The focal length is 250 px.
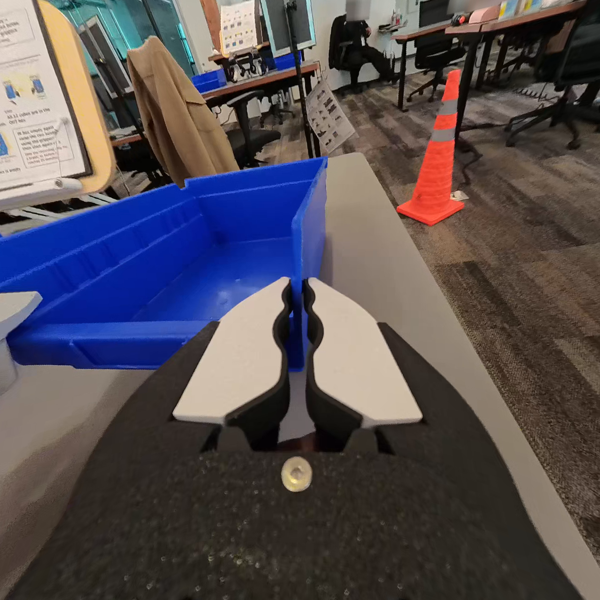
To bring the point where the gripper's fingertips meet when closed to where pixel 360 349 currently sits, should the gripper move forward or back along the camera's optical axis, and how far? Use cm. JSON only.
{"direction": "back", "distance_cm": 6.0}

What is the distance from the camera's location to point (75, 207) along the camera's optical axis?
3.910 feet

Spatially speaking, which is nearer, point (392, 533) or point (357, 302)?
point (392, 533)

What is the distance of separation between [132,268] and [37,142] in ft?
1.033

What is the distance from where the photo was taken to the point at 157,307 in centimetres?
26.4

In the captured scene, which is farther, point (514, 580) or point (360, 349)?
point (360, 349)

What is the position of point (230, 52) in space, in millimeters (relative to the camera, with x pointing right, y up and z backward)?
(-553, 1961, -1993)

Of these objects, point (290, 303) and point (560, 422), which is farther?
point (560, 422)

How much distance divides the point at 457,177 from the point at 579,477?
1.920 m

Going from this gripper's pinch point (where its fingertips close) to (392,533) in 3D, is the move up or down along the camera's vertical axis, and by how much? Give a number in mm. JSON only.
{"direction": "down", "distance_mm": 49}

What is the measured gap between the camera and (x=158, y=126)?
1566 millimetres

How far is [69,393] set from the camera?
0.262 metres

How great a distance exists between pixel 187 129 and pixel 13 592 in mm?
1690

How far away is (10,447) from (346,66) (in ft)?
20.457

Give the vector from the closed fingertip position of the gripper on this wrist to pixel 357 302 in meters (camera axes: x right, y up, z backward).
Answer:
(0.063, -0.012, -0.132)

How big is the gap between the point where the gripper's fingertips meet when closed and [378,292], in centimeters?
16.1

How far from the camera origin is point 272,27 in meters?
1.241

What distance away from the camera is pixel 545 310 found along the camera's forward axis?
40.09 inches

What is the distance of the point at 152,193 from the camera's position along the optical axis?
29.9cm

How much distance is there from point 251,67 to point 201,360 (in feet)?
8.716

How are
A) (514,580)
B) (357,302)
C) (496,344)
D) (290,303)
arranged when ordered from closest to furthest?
(514,580) < (290,303) < (357,302) < (496,344)

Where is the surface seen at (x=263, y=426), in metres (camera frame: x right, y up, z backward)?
(-0.010, -0.036, -0.072)

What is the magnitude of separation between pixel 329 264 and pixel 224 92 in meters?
2.113

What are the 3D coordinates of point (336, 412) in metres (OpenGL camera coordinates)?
(0.010, -0.030, -0.068)

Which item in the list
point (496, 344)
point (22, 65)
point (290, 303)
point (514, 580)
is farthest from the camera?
point (496, 344)

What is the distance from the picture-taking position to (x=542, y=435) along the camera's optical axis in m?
0.743

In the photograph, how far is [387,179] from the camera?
210.9cm
